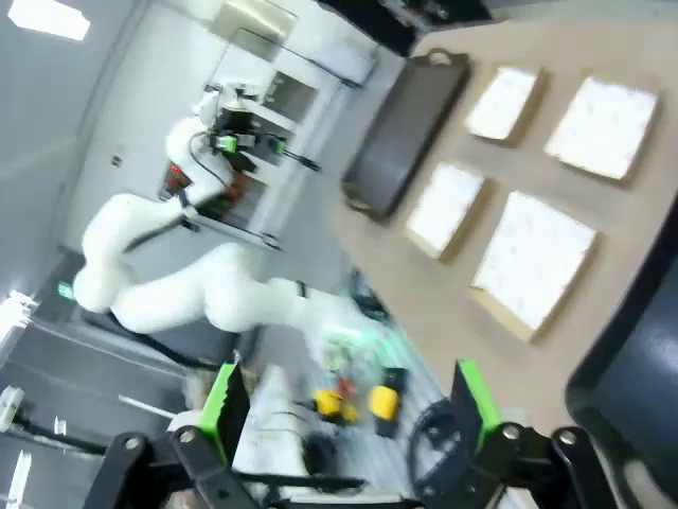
Out of the spot at pixel (x=122, y=407) and the spot at pixel (x=418, y=99), the one further from the camera is the spot at pixel (x=122, y=407).
Out of the spot at pixel (x=171, y=180) and the spot at pixel (x=153, y=473), the one further from the camera is the spot at pixel (x=171, y=180).
Out of the spot at pixel (x=335, y=140) and the spot at pixel (x=307, y=270), the one further from the camera is the spot at pixel (x=335, y=140).
The real-world distance between the spot at pixel (x=171, y=180) and the spot at pixel (x=153, y=473) is approximately 4.24 meters.
Relative to the camera, the spot at pixel (x=20, y=295) sits at a depth of 2.85 meters.
Measured in 3D, the distance from the spot at pixel (x=335, y=140) to the spot at pixel (x=122, y=407) is 3.48 meters.
